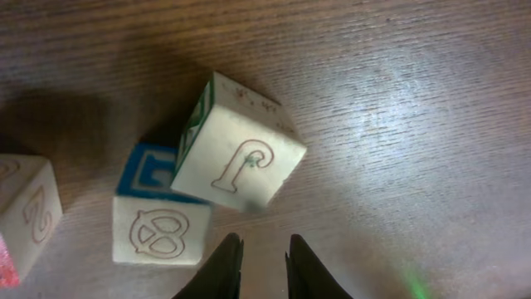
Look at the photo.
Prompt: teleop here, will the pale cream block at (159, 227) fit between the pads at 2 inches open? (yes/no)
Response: yes

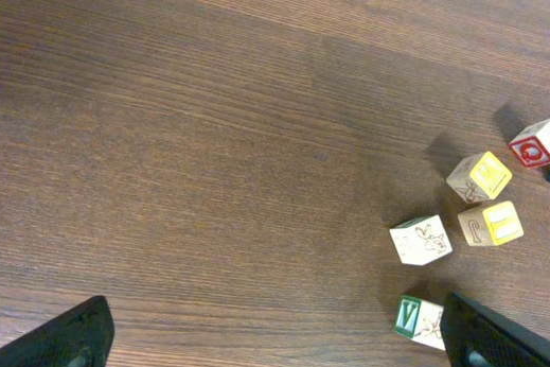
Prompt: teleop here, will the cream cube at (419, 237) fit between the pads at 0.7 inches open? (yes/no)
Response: no

